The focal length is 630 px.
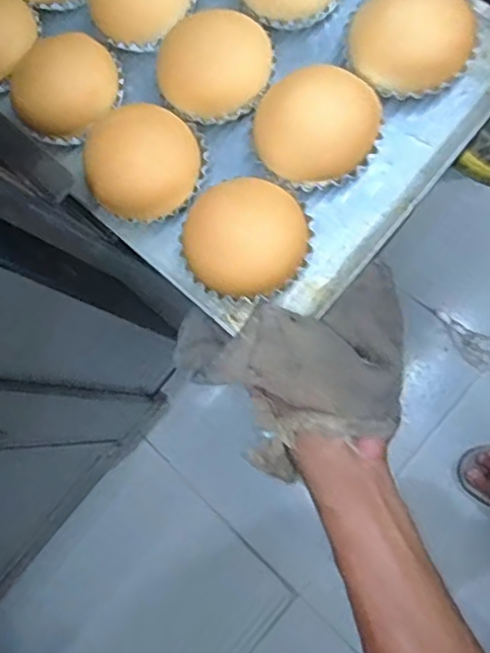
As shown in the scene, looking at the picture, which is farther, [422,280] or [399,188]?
[422,280]

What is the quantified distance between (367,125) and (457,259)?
0.894 metres

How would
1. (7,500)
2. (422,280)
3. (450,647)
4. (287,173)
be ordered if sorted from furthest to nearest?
1. (422,280)
2. (7,500)
3. (287,173)
4. (450,647)

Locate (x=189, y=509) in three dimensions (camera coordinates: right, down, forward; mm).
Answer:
(-116, 369, 1329)

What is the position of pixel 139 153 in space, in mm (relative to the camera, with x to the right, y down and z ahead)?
(-80, -132, 464)

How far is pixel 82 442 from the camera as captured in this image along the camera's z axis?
1.161m

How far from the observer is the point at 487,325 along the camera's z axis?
4.158 feet

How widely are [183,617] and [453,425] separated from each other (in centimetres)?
66.1

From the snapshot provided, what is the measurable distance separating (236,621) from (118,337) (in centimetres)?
60.5

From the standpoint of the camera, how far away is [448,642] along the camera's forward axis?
1.267 feet

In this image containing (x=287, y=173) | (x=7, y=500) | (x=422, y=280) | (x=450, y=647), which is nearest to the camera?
(x=450, y=647)

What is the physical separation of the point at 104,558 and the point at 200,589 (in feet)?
0.686

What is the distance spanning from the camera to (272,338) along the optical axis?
1.436 feet

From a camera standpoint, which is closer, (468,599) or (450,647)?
(450,647)

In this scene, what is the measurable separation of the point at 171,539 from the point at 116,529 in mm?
119

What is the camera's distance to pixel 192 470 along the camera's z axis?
52.65 inches

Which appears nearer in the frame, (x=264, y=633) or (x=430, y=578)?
(x=430, y=578)

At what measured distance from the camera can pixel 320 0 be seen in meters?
0.480

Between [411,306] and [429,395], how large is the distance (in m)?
0.174

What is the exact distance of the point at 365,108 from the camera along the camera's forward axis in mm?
460

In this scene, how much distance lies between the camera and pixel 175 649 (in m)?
1.330

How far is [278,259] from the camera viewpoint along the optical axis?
0.446m

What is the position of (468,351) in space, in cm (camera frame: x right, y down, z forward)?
(43.2, 4.4, 126.0)
